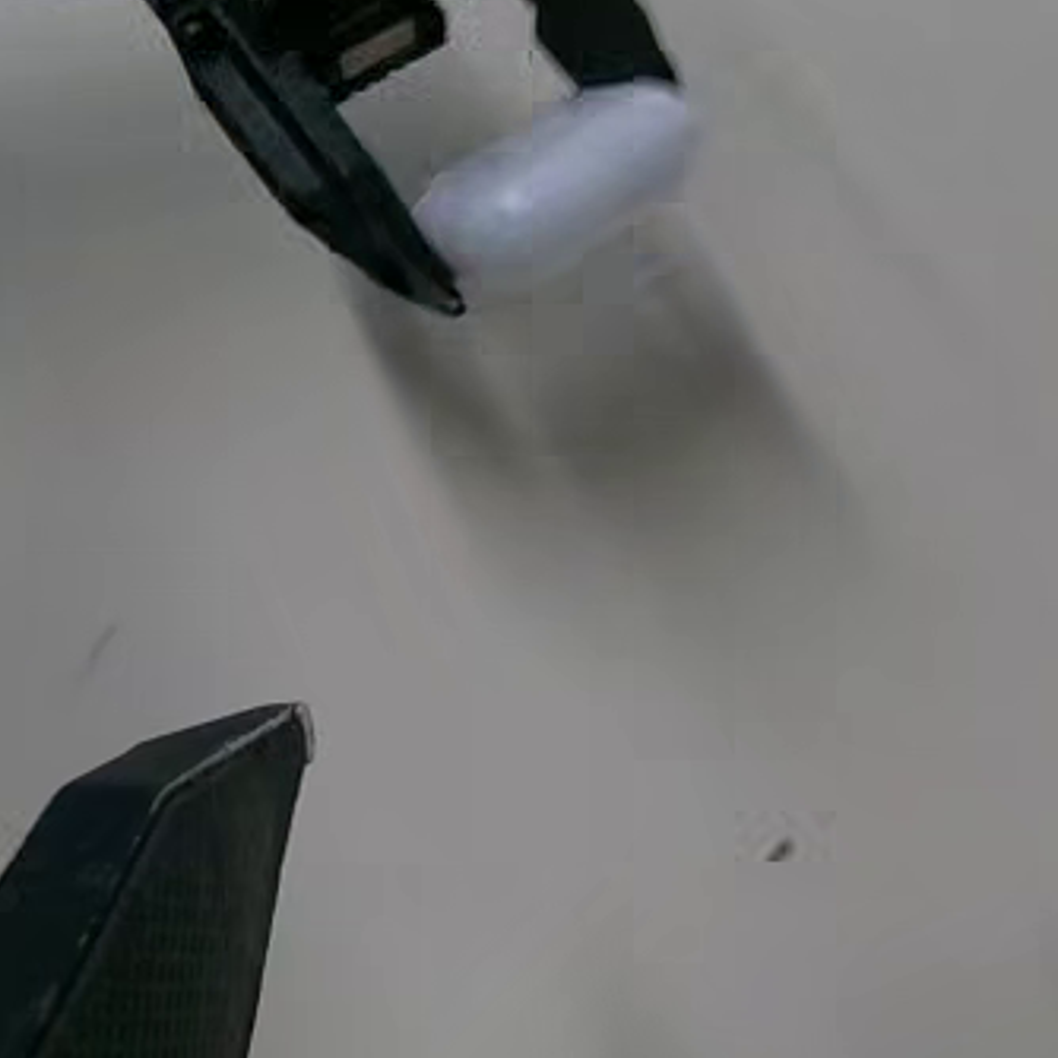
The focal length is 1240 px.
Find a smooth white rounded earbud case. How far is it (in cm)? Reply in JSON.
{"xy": [546, 194], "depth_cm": 22.5}
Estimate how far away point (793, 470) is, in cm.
29.3
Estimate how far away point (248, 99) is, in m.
0.236
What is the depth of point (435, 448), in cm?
30.6
